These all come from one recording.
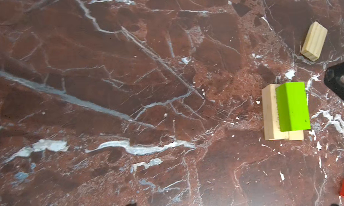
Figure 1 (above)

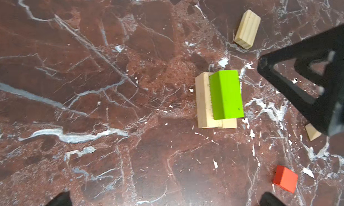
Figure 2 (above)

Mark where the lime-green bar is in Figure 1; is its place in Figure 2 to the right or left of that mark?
left
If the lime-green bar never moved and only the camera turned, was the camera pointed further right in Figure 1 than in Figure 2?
no
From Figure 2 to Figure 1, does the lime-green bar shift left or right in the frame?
right
